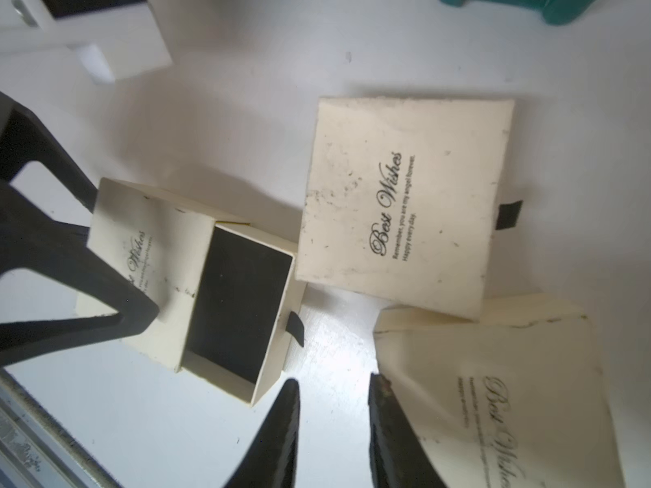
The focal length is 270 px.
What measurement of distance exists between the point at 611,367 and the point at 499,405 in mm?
65

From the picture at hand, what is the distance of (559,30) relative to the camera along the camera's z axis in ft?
0.40

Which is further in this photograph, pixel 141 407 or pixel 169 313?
pixel 141 407

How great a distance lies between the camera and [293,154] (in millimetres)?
152

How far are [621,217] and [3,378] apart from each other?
0.45 meters

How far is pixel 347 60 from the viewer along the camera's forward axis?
0.14 meters

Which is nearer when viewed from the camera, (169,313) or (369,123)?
(369,123)

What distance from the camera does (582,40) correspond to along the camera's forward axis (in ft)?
0.40

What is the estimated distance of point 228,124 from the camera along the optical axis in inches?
6.37

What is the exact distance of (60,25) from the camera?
0.286ft

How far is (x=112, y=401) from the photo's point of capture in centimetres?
20.1

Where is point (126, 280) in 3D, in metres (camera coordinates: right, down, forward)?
(-0.090, 0.015, 0.123)

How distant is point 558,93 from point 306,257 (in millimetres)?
133

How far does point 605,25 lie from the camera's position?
4.70 inches

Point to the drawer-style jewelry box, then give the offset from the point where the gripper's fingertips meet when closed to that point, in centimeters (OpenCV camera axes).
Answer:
[135,237], offset (-10.1, -5.3, 4.8)

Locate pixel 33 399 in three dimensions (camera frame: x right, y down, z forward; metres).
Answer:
(-0.247, 0.122, 0.231)

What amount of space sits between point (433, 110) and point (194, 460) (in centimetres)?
23.3

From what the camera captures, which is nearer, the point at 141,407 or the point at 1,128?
the point at 1,128
